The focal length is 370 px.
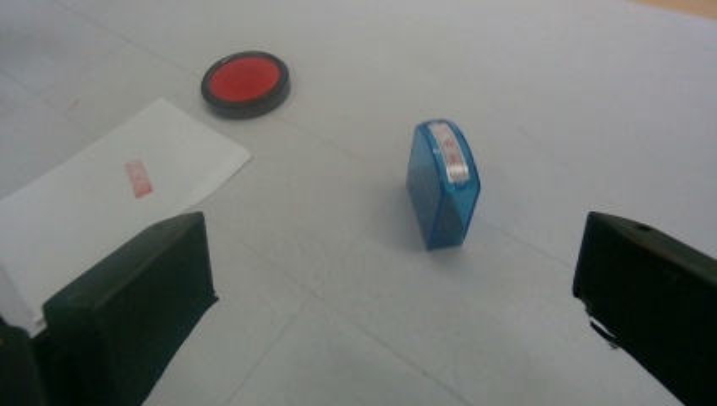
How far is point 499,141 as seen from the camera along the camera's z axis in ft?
0.83

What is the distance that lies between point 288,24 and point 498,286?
300mm

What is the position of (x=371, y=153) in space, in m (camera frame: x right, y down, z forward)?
(0.009, -0.034, 0.254)

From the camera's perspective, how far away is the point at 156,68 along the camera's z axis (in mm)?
321

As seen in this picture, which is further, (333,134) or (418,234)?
(333,134)

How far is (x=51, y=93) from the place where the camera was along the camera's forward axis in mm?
307

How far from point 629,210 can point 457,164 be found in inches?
4.95

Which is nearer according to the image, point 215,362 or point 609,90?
point 215,362

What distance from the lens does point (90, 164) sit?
0.26 m

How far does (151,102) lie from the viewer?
296 mm

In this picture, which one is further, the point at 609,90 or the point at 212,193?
the point at 609,90

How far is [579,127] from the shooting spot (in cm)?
25.8

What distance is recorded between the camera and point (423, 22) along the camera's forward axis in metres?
0.34

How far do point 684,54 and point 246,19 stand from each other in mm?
384

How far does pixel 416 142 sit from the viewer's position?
0.20 meters

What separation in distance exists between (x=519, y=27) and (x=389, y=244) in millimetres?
249

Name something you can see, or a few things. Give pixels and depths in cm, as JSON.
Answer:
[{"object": "stamp", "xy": [443, 185], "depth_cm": 17.2}]

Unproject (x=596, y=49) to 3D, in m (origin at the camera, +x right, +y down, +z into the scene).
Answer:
(0.200, -0.128, 0.305)
